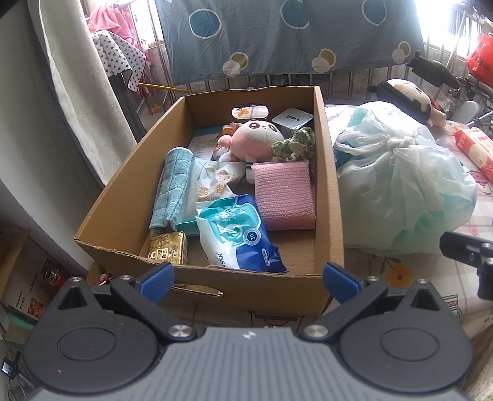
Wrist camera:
Which half of the frame is the better place to drop a tool that must not touch the small gold packet at (168,247), right or left?
(1) left
(2) right
-> 2
Would cropping away the left half of the photo leave the white plastic bag at (404,190) in it?
(1) yes
(2) no
-> 1
From the camera's angle, does the pink sponge head right if it's pushed away from the small gold packet at (168,247)?
(1) no
(2) yes
-> 2
Were the white plastic bag at (404,190) exchanged with an item placed at the very middle of the picture, in which direction, right or left, would the white plastic bag at (404,190) be carried?
(1) right
(2) left
-> 2
If the photo were rotated a quarter turn clockwise, would the cardboard box at (113,233) end up nearer the top or bottom?
(1) bottom
(2) top
-> 2
